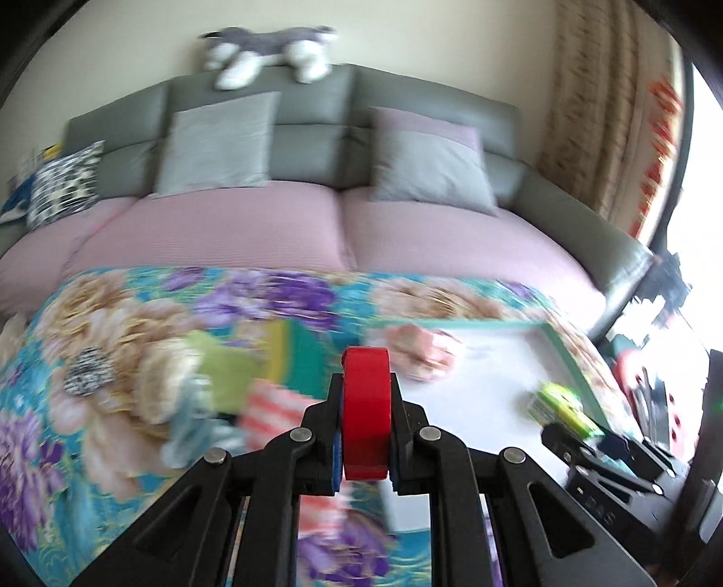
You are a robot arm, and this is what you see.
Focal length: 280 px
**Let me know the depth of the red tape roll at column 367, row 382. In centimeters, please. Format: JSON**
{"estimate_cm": 9.1}

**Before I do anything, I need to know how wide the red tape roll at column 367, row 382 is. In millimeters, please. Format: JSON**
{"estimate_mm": 16}

